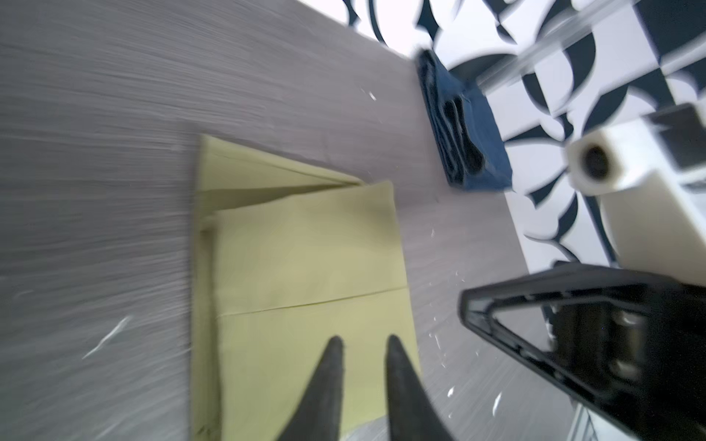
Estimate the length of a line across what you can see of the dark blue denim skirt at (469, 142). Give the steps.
Actual span: about 25.8 cm
Opposite edges: (447, 69), (484, 191)
Apparent span = sqrt((484 - 447)^2 + (191 - 69)^2) = 127 px
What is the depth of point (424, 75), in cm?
47.9
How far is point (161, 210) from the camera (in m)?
0.175
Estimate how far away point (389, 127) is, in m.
0.375
